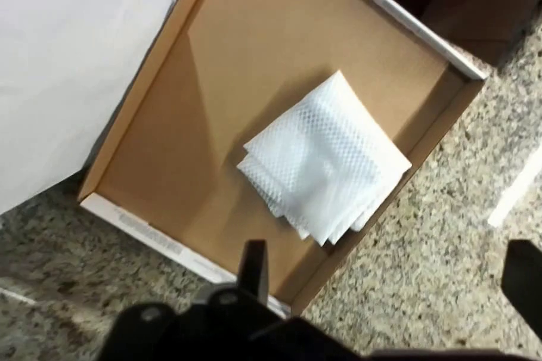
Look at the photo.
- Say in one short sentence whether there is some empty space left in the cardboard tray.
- Yes, part of the tray is empty.
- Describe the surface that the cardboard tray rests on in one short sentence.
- The tray rests on a shiny, stone-like surface.
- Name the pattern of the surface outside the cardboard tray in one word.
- Speckled
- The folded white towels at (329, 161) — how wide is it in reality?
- approximately 17.4 cm
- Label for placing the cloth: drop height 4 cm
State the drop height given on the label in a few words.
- 4 cm
